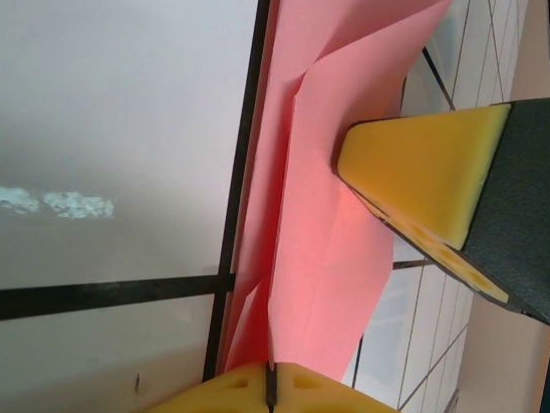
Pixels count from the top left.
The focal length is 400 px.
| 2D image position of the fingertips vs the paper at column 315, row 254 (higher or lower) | lower |
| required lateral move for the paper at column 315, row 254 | right |
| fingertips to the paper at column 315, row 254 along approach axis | 1.2 in |
